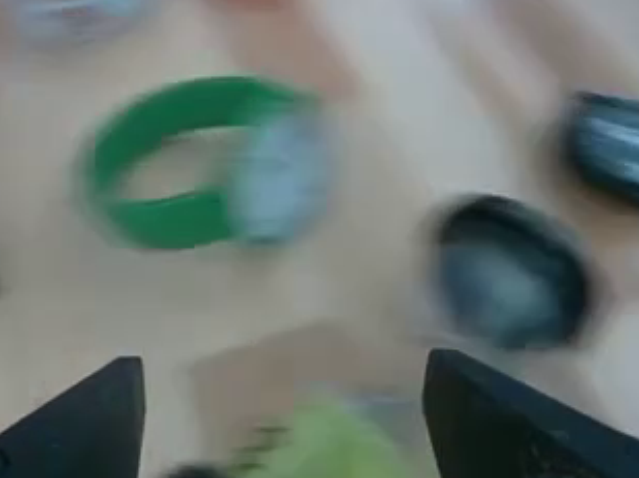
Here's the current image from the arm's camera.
estimated width of the green watch ... 7.3 centimeters
viewer distance to the green watch ... 18.1 centimeters
